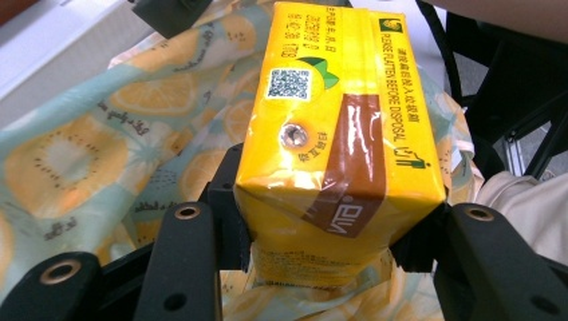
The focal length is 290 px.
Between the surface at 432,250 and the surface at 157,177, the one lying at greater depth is the surface at 157,177.
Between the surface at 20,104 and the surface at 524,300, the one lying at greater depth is the surface at 20,104.
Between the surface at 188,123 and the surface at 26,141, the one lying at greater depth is the surface at 188,123.
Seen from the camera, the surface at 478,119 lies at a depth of 40.2cm.
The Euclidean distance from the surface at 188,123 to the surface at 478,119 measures 40.4cm.
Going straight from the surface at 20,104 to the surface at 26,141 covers 9.0cm.
